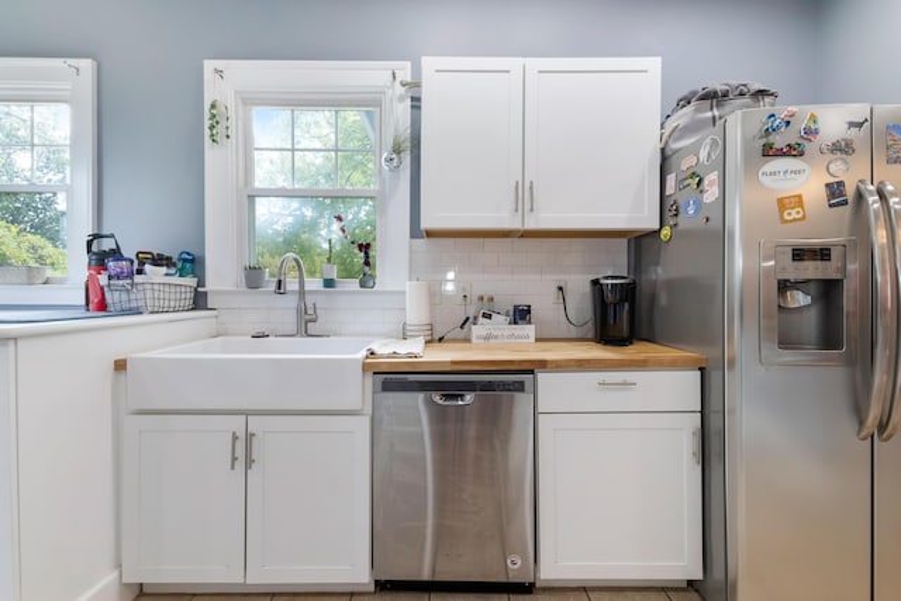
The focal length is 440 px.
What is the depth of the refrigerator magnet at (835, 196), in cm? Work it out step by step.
Edge pixels: (834, 181), (838, 207)
Real size ≈ 8.4 cm
Size in pixels = √((838 − 834)² + (207 − 181)²) = 26 px
Depth = focal length × real size ÷ size in pixels = 440 × 8.4 ÷ 26 = 142.2 cm
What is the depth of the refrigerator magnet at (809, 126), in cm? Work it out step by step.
Edge pixels: (811, 112), (811, 141)
Real size ≈ 9.4 cm
Size in pixels = 141 − 112 = 29 px
Depth = focal length × real size ÷ size in pixels = 440 × 9.4 ÷ 29 = 142.6 cm
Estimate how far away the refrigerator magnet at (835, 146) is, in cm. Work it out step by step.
Edge pixels: (819, 147), (856, 148)
Real size ≈ 11.6 cm
Size in pixels = √((856 − 819)² + (148 − 147)²) = 37 px
Depth = focal length × real size ÷ size in pixels = 440 × 11.6 ÷ 37 = 137.9 cm
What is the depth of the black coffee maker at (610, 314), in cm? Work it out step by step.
Edge pixels: (613, 275), (613, 345)
Real size ≈ 30.6 cm
Size in pixels = 345 − 275 = 70 px
Depth = focal length × real size ÷ size in pixels = 440 × 30.6 ÷ 70 = 192.3 cm
